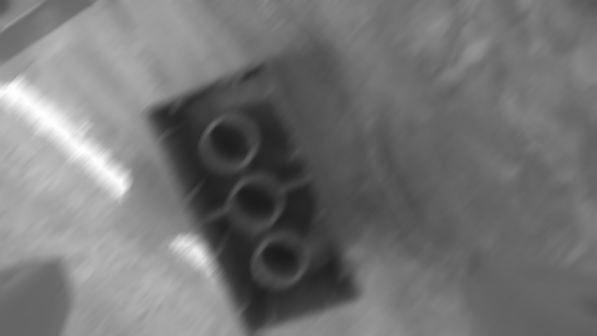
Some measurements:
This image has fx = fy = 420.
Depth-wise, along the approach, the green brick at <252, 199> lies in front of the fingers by twenty-two millimetres.
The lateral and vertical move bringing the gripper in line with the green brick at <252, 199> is four millimetres left and four millimetres up.
